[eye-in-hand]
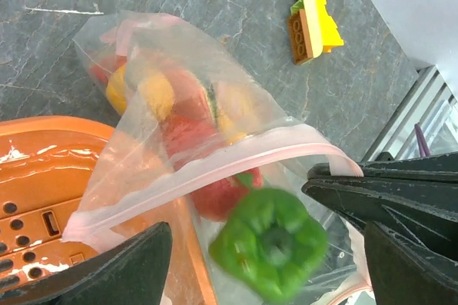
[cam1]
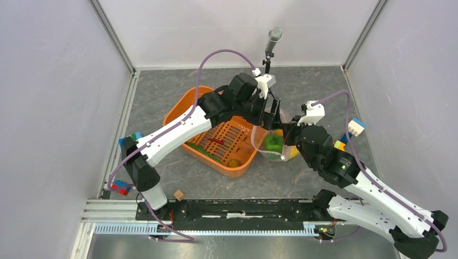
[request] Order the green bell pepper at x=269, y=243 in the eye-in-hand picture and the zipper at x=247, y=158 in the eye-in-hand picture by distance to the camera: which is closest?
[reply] The zipper is in front.
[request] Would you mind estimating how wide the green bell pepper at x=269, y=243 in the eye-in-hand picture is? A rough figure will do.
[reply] 7 cm or so.
